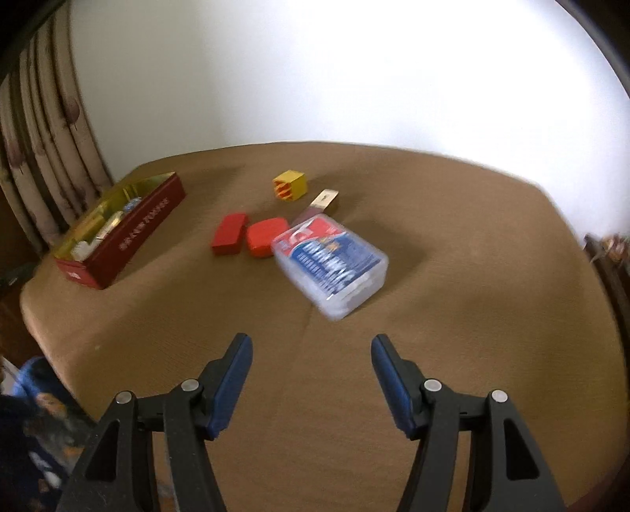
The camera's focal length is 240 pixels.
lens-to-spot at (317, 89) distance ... 40.4 centimetres
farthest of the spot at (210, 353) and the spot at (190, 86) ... the spot at (190, 86)
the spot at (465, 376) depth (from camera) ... 15.4 centimetres
